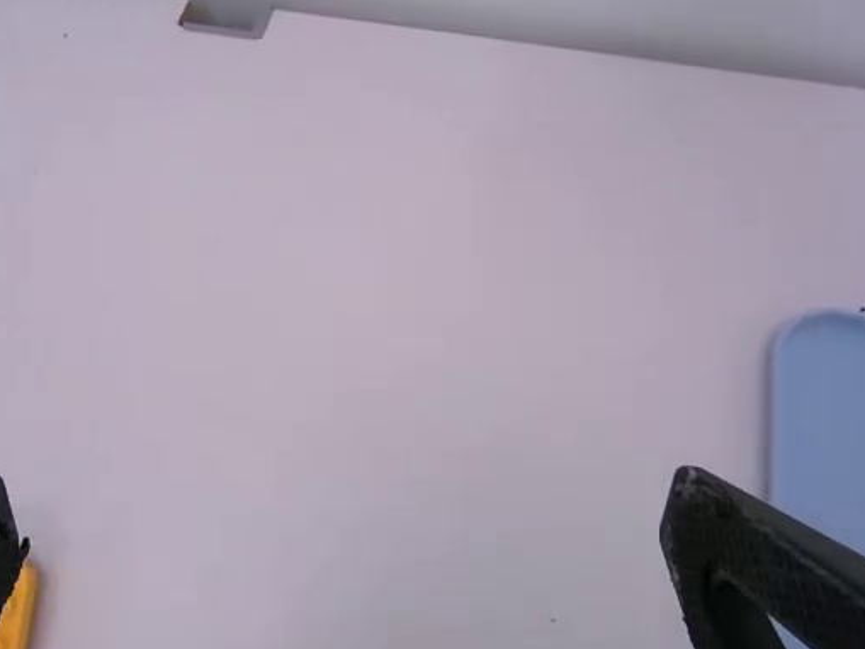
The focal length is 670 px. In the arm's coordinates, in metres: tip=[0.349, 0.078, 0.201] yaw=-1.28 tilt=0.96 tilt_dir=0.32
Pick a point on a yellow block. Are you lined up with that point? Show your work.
Yellow block: pixel (14, 626)
Where the gripper would land if lowered vertically: (369, 594)
Gap right in the picture ≈ -0.154 m
Gap up in the picture ≈ -0.012 m
Picture right, in the arm's axes = (cos(yaw), sin(yaw)) = (cos(-1.28), sin(-1.28)) = (0.287, -0.958)
Picture up, in the arm's axes = (-sin(yaw), cos(yaw)) = (0.958, 0.287)
Move = gap right × picture right + gap up × picture up = -0.154 × (0.287, -0.958) + (-0.012) × (0.958, 0.287) = (-0.056, 0.144) m
Target = tip + move = (0.349, 0.078) + (-0.056, 0.144) = (0.293, 0.222) m
Distance to move = √((-0.056)² + 0.144²) = 0.155 m
Lined up (within 0.02 m)? 0.155 ≥ 0.02, so no
